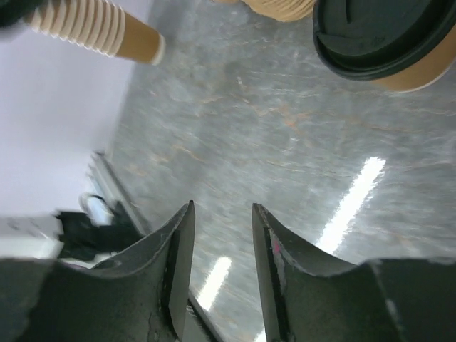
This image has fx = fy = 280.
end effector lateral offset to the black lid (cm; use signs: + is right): 8.6
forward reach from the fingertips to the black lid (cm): 9.5
